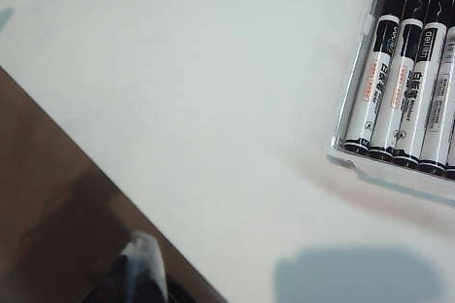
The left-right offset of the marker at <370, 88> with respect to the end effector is 0.145 m to the right.
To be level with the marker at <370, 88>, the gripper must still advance 0.213 m.
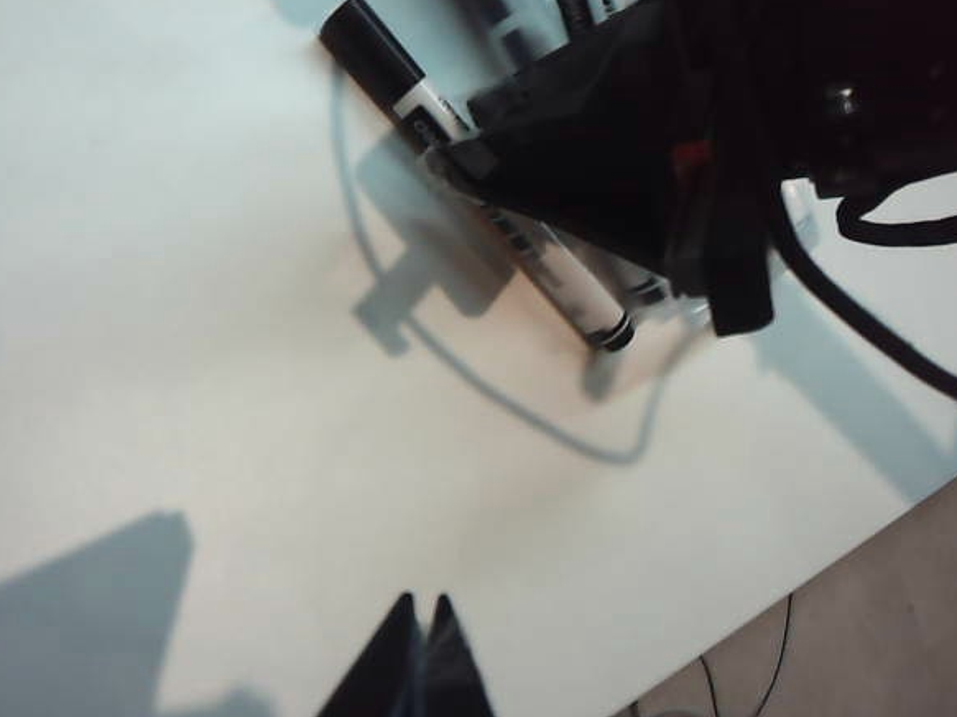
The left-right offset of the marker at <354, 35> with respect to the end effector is 0.035 m to the left.
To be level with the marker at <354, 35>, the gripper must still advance 0.177 m.
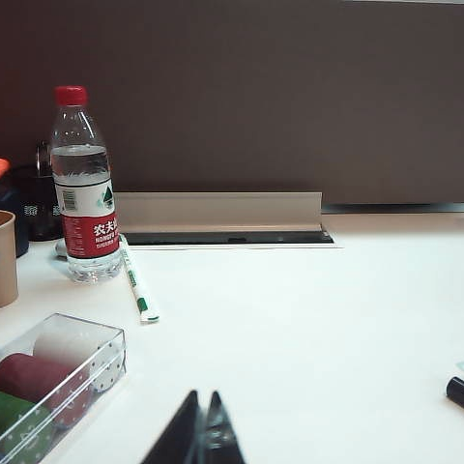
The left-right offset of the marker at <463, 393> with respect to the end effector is 0.181 m to the right.
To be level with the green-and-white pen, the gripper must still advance 0.299 m.
